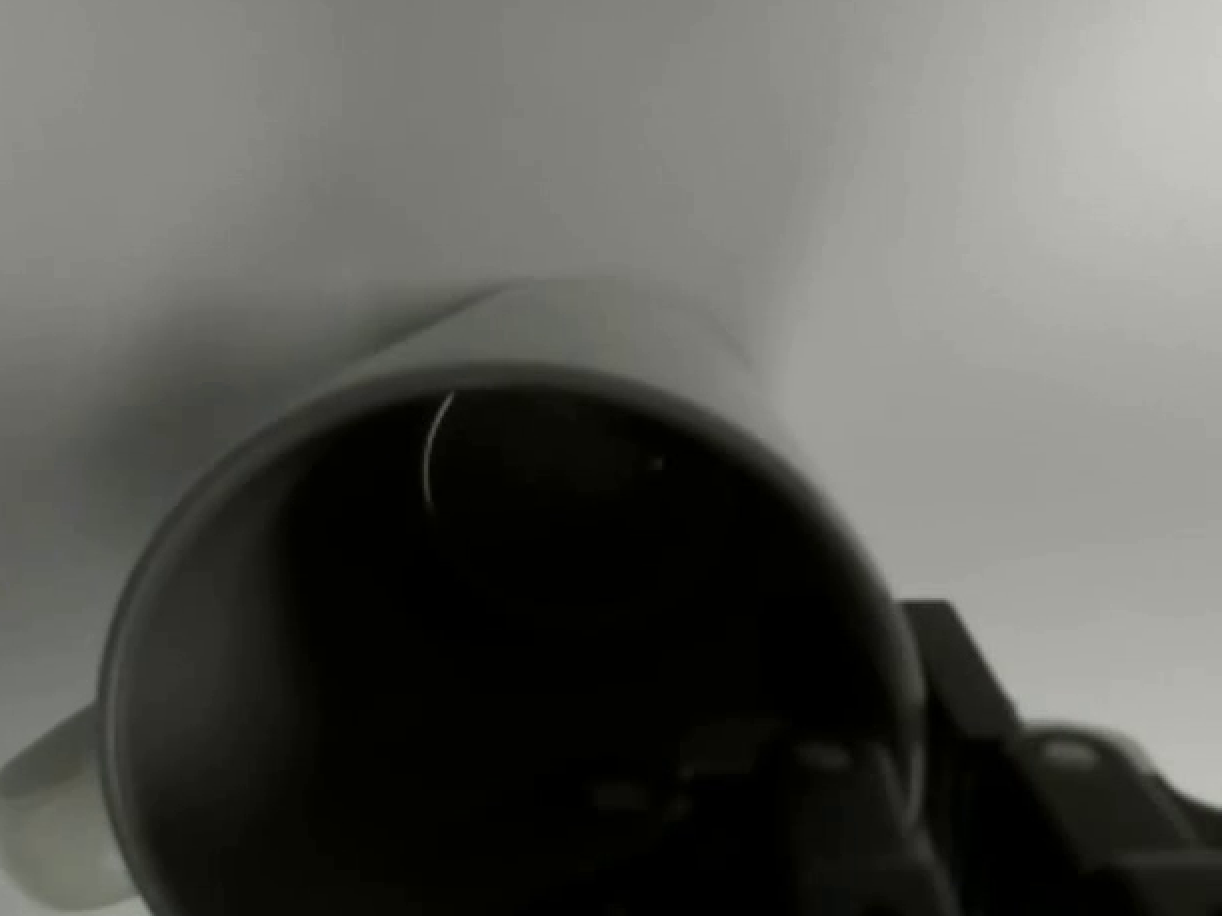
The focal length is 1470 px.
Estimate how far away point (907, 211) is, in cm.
25.1
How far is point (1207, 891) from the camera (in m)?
0.101
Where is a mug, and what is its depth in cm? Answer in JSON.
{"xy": [513, 581], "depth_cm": 26.9}
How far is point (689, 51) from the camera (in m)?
0.242
